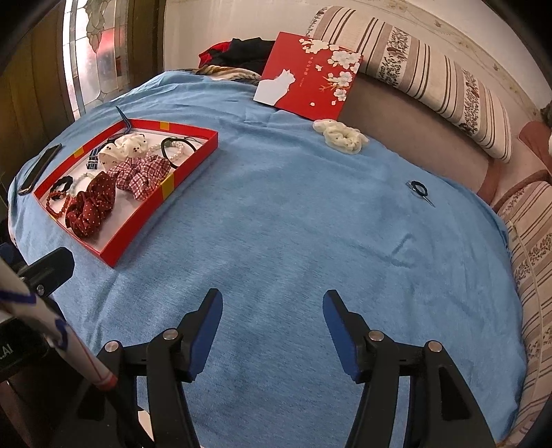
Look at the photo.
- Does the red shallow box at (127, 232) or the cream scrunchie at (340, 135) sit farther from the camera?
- the cream scrunchie
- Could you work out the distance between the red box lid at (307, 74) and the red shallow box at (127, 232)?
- 535 mm
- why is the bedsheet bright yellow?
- It's blue, not yellow.
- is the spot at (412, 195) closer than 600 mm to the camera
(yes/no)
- yes
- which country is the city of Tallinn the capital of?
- Tallinn is the capital of Estonia.
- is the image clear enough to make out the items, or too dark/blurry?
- It's clear enough, with decent light and the items on the bed easy to make out.
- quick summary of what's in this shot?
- Black gripper fingers are over a bed with a blue sheet, where a red-edged box of fabric hair accessories, a red floral panel and a few loose items are lying.
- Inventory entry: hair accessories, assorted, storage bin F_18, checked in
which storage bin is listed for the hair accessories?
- The entry lists storage bin F_18.
